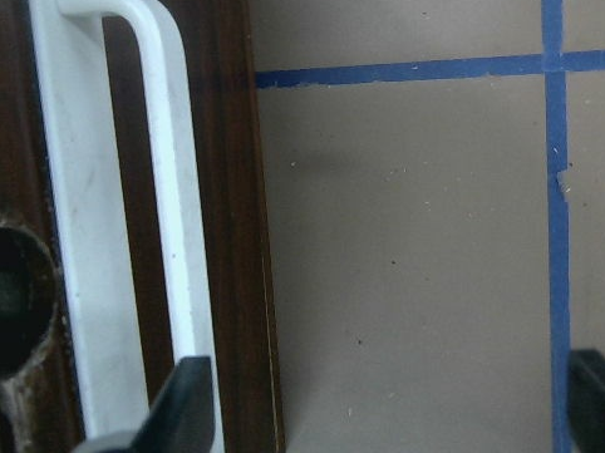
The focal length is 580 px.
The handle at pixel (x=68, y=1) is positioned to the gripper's left.
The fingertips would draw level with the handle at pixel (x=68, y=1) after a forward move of 1 centimetre.
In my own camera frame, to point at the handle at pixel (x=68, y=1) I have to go up.
